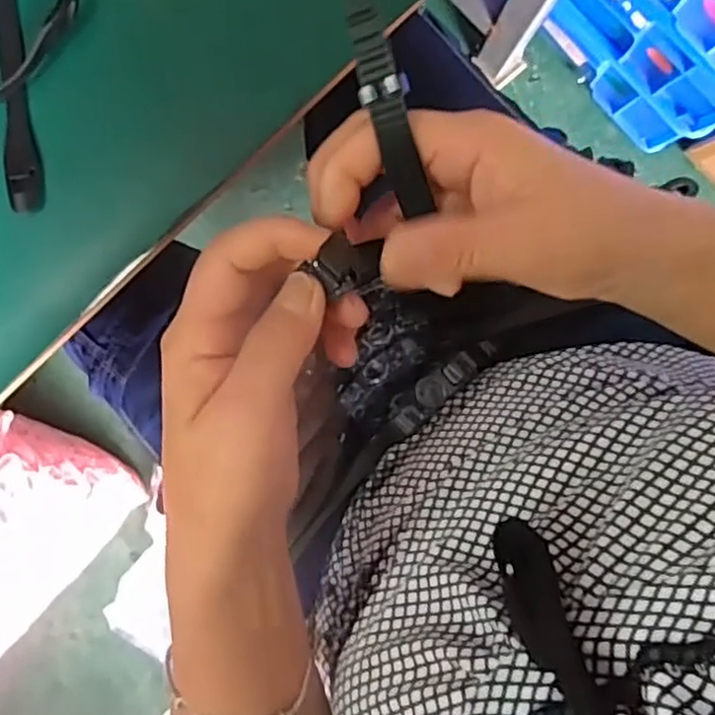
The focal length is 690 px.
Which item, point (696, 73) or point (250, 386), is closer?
point (250, 386)

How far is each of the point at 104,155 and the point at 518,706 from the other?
28.8cm

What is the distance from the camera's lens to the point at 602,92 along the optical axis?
1048mm

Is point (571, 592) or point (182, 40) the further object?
point (182, 40)

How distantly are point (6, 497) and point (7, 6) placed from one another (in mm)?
746

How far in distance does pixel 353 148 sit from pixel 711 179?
985 millimetres

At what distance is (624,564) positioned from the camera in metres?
0.270

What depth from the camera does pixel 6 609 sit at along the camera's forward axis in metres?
0.923

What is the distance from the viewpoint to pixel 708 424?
298 mm

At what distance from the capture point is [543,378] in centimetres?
38.7

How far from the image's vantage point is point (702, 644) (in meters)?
0.228

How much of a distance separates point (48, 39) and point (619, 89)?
0.929 metres

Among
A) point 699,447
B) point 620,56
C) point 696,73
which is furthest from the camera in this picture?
point 620,56

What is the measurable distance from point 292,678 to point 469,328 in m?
0.225

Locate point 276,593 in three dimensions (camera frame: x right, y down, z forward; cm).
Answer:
(-3.5, 9.4, 28.9)

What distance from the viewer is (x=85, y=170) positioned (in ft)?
1.052

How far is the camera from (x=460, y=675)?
0.920ft

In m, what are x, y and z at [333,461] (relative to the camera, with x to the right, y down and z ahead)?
(-0.017, 0.062, 0.437)

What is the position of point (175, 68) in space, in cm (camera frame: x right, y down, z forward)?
(-9.0, -14.2, 31.9)

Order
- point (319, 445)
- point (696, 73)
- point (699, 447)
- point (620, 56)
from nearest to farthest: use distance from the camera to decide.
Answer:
point (699, 447) → point (319, 445) → point (696, 73) → point (620, 56)

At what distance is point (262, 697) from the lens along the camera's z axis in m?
0.295

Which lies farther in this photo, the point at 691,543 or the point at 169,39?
the point at 169,39

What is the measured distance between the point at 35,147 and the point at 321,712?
295 mm
